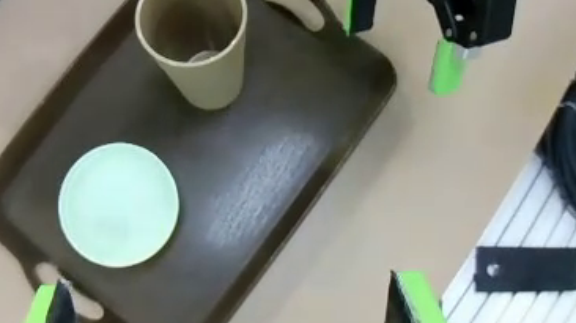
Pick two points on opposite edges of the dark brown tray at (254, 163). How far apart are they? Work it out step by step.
Physical size ≈ 28.7 cm
Edges: (74, 65), (293, 229)
Size in the image = √((293 − 74)² + (229 − 65)²) = 274 px
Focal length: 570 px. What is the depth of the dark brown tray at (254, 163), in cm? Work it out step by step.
Depth = focal length × physical size ÷ size in the image = 570 × 28.7 ÷ 274 = 59.7 cm
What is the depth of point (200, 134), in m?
0.580
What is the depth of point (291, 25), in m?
0.609
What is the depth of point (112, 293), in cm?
54.2
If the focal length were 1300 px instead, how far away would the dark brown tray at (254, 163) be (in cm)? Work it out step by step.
Depth = focal length × physical size ÷ size in the image = 1300 × 28.7 ÷ 274 = 136.2 cm
